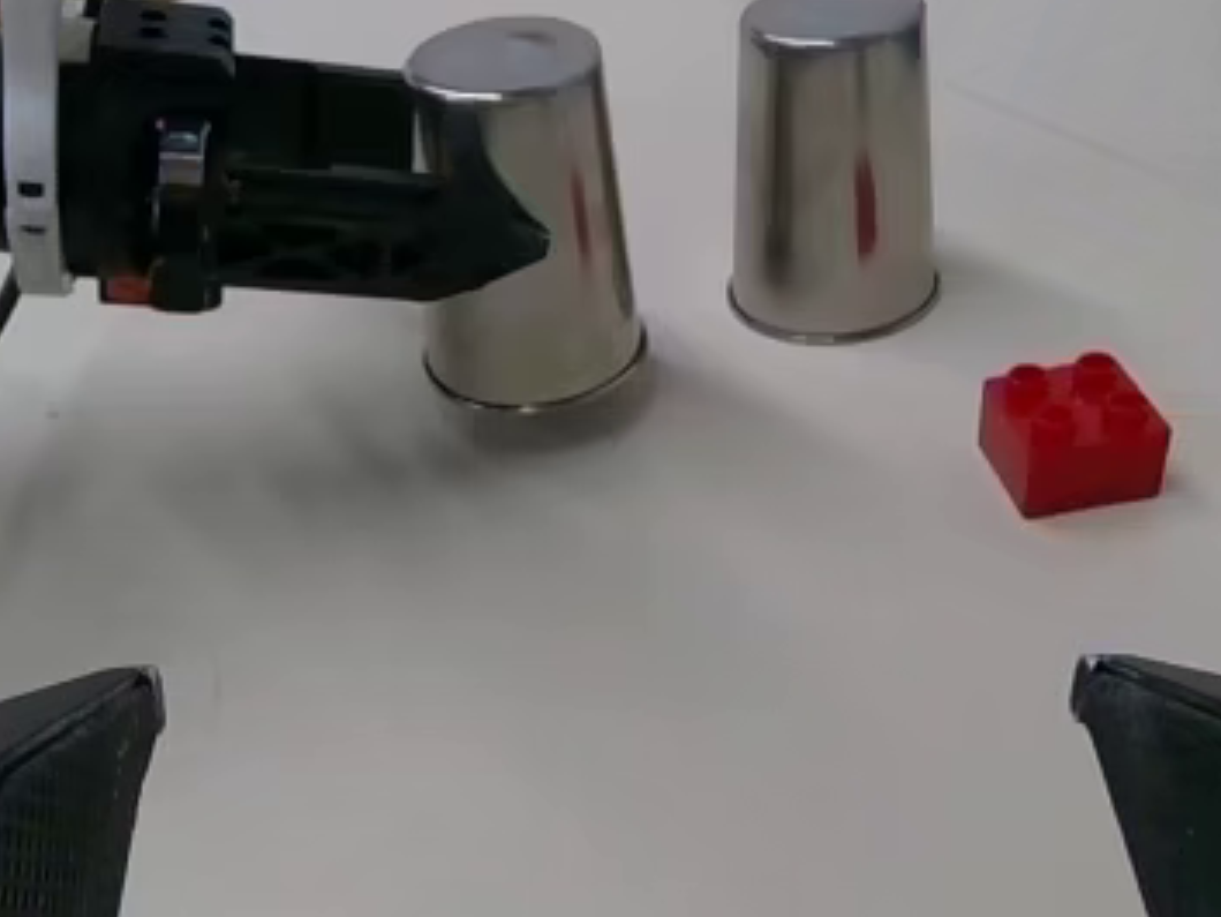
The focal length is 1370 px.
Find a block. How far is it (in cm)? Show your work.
Location: (1073, 437)
Edges: (984, 449), (1162, 418)
Apparent size = sqrt((1162 - 984)**2 + (449 - 418)**2) = 181 px
True size ~ 3.7 cm
Depth = focal length * true size / apparent size = 1370 * 3.7 / 181 = 28.0 cm
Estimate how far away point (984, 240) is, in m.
0.39
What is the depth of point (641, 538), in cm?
31.4
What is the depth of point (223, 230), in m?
0.28
